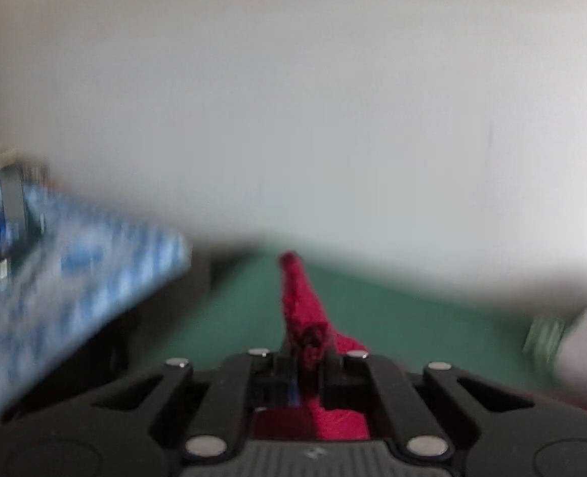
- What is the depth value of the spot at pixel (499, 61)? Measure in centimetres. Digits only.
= 37.3
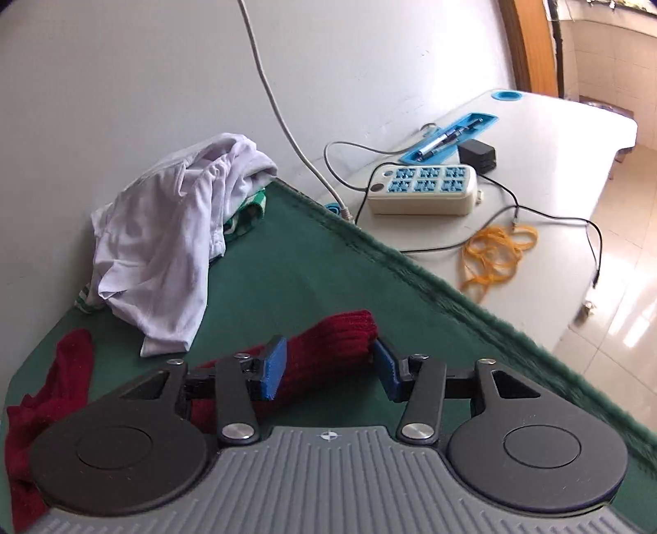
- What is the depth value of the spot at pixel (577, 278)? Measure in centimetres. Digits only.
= 22.8
